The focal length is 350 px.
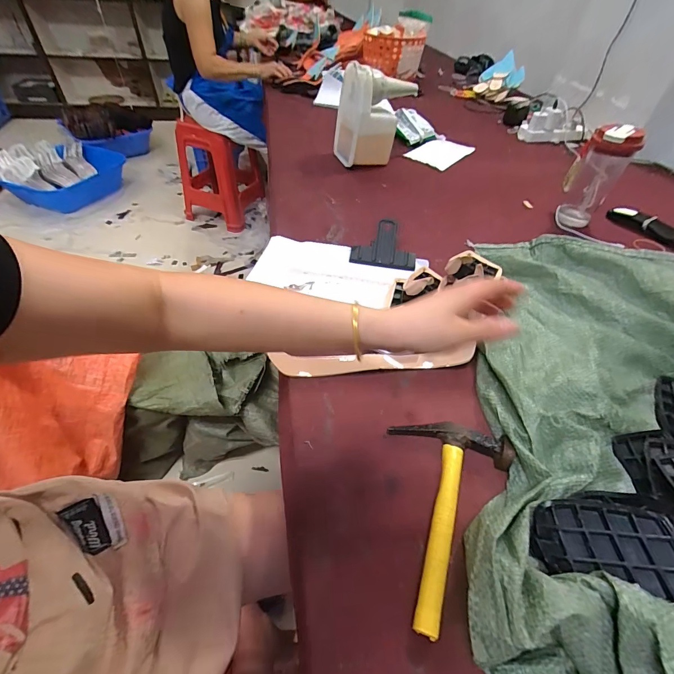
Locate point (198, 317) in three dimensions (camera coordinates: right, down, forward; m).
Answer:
(-0.119, -0.017, 0.297)

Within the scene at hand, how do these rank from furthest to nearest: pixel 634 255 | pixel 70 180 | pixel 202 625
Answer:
pixel 70 180 → pixel 634 255 → pixel 202 625

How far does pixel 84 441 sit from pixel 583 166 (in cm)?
123.3

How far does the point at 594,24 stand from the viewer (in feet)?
3.51

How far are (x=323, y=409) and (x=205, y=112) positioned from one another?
160.9 centimetres

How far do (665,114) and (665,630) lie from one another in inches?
51.01

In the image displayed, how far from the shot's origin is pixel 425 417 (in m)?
0.43

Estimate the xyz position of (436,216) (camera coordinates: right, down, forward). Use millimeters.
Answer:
(222, -267, 769)

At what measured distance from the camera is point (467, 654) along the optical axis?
0.939ft

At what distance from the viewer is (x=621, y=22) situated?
1010 mm

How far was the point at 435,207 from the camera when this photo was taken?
789 mm

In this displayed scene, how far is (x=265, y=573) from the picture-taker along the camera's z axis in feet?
1.36

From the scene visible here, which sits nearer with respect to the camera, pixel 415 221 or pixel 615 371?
pixel 615 371

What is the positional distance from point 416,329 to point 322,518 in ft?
0.70

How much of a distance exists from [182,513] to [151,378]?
500mm

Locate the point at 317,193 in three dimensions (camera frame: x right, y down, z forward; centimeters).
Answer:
(-4.8, -34.5, 83.2)

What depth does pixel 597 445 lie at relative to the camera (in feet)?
1.20

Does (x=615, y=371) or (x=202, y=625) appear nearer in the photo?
(x=202, y=625)

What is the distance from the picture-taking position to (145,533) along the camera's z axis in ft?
1.22

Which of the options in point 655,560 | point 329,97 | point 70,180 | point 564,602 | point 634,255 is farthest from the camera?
point 70,180

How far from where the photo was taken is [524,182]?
931 millimetres

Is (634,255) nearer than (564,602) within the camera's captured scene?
No

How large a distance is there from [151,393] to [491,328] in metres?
0.76
